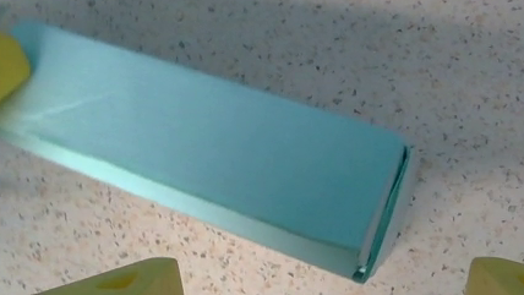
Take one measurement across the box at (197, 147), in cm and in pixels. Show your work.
True size ≈ 4.2 cm
Edges: (174, 209), (225, 79)
Size in pixels = sqrt((225 - 174)^2 + (209 - 79)^2) = 140 px
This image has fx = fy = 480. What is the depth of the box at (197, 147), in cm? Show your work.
Distance from the camera = focal length * true size / size in pixels = 480 * 4.2 / 140 = 14.4 cm
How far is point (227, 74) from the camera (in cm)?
26.6
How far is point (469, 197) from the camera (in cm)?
22.6
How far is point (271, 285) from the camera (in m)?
0.235
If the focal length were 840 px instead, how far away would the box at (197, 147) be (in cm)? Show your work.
Distance from the camera = focal length * true size / size in pixels = 840 * 4.2 / 140 = 25.2 cm
